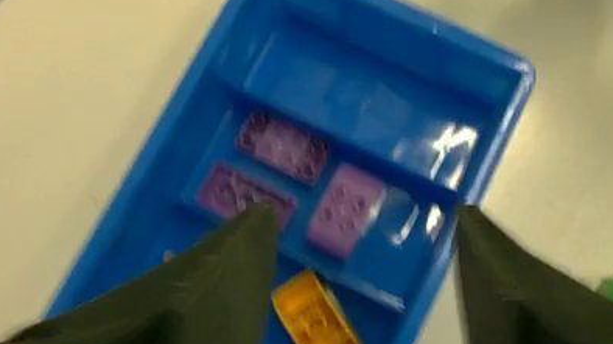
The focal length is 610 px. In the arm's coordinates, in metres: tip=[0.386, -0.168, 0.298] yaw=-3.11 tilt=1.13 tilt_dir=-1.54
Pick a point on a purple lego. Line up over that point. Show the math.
Purple lego: pixel (349, 203)
Spot straight below the gripper: (377, 274)
Error right in the image ~ -0.018 m
Error up in the image ~ 0.045 m
Image right, in the arm's axes = (cos(yaw), sin(yaw)) = (cos(-3.11), sin(-3.11)) = (-1.000, -0.032)
Image up, in the arm's axes = (-sin(yaw), cos(yaw)) = (0.032, -1.000)
Move = error right * image right + error up * image up = -0.018 * (-1.000, -0.032) + 0.045 * (0.032, -1.000) = (0.019, -0.044) m
New position = tip + move = (0.386, -0.168) + (0.019, -0.044) = (0.405, -0.212) m
Length of the move = sqrt(0.019**2 + (-0.044)**2) = 0.048 m
Already lined up (within 0.02 m)? 0.048 >= 0.02, so no
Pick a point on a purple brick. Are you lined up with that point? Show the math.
Purple brick: pixel (229, 190)
Spot straight below the gripper: (377, 274)
Error right in the image ~ -0.102 m
Error up in the image ~ 0.058 m
Image right, in the arm's axes = (cos(yaw), sin(yaw)) = (cos(-3.11), sin(-3.11)) = (-1.000, -0.032)
Image up, in the arm's axes = (-sin(yaw), cos(yaw)) = (0.032, -1.000)
Move = error right * image right + error up * image up = -0.102 * (-1.000, -0.032) + 0.058 * (0.032, -1.000) = (0.104, -0.055) m
New position = tip + move = (0.386, -0.168) + (0.104, -0.055) = (0.490, -0.223) m
Length of the move = sqrt(0.104**2 + (-0.055)**2) = 0.118 m
Lined up (within 0.02 m)? 0.118 >= 0.02, so no
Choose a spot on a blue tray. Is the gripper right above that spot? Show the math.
Blue tray: pixel (416, 101)
Spot straight below the gripper: (377, 274)
Error right in the image ~ 0.030 m
Error up in the image ~ 0.126 m
Image right, in the arm's axes = (cos(yaw), sin(yaw)) = (cos(-3.11), sin(-3.11)) = (-1.000, -0.032)
Image up, in the arm's axes = (-sin(yaw), cos(yaw)) = (0.032, -1.000)
Move = error right * image right + error up * image up = 0.030 * (-1.000, -0.032) + 0.126 * (0.032, -1.000) = (-0.026, -0.127) m
New position = tip + move = (0.386, -0.168) + (-0.026, -0.127) = (0.360, -0.295) m
Length of the move = sqrt((-0.026)**2 + (-0.127)**2) = 0.130 m
Lined up (within 0.02 m)? 0.130 >= 0.02, so no
